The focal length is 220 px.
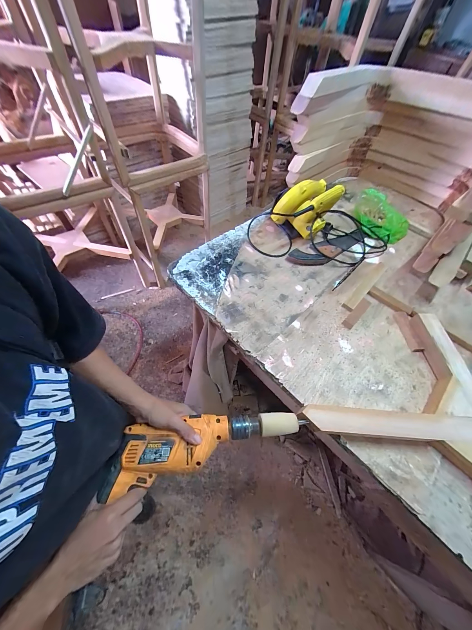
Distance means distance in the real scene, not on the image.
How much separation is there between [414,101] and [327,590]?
189.7 centimetres

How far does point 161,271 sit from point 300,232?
1.22 meters

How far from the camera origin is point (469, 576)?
1.476 ft

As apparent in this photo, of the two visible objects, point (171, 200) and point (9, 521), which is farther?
point (171, 200)

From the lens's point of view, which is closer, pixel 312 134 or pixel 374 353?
pixel 374 353

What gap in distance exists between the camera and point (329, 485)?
102.1cm

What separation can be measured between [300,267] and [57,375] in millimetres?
652

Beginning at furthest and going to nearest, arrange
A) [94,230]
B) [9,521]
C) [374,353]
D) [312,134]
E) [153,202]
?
[153,202]
[94,230]
[312,134]
[374,353]
[9,521]

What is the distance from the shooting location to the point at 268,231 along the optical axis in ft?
2.64

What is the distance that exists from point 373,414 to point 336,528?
0.89m

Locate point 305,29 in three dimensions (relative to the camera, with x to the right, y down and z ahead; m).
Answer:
(0.487, -1.987, 1.559)

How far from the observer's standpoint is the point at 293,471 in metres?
1.04

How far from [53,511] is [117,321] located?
1347 mm

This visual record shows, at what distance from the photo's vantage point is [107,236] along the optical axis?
67.58 inches

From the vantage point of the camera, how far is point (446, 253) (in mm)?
652

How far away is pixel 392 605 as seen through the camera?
0.84 meters

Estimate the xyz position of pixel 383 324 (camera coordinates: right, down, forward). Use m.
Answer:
(0.406, 0.025, 0.618)

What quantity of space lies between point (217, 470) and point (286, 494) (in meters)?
0.32

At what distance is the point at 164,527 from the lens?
903 mm

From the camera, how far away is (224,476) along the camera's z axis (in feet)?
3.33

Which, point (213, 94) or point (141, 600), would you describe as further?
point (213, 94)

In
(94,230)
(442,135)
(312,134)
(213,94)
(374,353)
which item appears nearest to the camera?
(374,353)

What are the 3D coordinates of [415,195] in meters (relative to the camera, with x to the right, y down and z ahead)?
(0.783, -0.521, 0.979)
